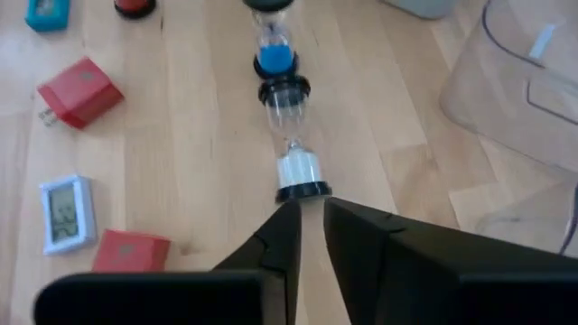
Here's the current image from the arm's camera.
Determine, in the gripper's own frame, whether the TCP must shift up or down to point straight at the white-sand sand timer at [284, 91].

up

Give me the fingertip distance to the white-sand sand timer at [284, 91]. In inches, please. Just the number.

6.9

